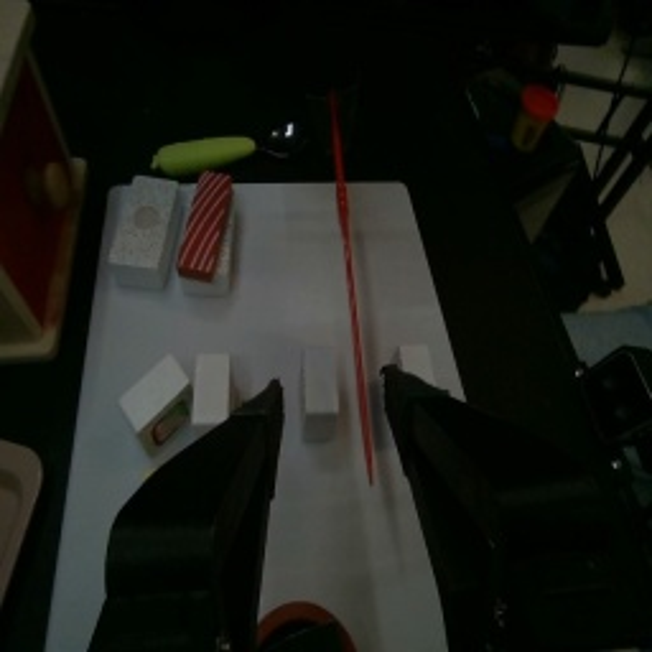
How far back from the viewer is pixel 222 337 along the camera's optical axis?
0.956 ft

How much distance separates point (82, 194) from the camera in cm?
32.4

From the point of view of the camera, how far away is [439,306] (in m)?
0.33

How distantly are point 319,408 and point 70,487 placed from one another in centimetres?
15.4

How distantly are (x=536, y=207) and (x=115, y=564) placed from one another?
92.8 centimetres

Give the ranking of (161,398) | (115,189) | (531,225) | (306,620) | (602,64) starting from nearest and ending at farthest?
(306,620) < (161,398) < (115,189) < (531,225) < (602,64)

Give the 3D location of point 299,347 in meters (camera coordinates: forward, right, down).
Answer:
(0.297, -0.021, 0.010)

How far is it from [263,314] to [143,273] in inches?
3.47

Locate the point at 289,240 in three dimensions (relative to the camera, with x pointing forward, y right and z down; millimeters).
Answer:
(338, -32, -56)

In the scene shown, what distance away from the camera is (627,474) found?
0.29 metres

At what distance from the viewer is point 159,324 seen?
0.946 feet

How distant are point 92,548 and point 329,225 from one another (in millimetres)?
247

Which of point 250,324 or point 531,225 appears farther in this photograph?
point 531,225

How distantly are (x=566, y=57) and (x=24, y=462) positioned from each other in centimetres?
256.3

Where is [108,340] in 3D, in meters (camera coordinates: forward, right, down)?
(0.279, -0.154, 0.006)

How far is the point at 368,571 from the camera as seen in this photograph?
23.9 cm

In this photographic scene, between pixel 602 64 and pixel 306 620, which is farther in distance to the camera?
pixel 602 64

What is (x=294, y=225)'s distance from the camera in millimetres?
346

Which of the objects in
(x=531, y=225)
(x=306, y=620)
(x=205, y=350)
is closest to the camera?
(x=306, y=620)

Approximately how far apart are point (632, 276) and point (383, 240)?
171.8cm

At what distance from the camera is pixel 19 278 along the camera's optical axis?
0.24 metres

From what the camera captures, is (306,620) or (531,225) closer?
(306,620)

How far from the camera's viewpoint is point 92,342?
27.7 centimetres
